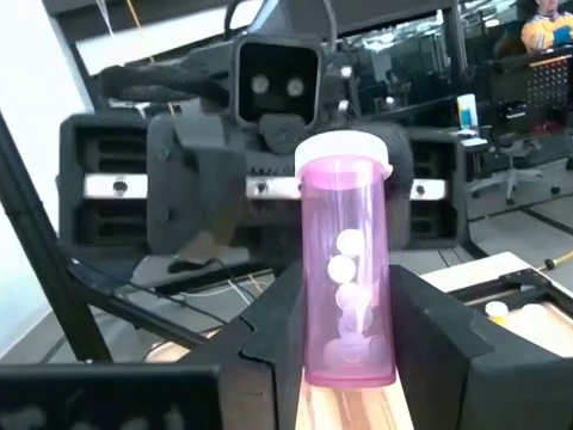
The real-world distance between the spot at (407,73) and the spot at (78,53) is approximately 2.82m.
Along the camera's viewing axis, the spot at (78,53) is 3.24m out.
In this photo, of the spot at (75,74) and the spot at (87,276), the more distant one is the spot at (75,74).
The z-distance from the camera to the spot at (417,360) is 0.08m.
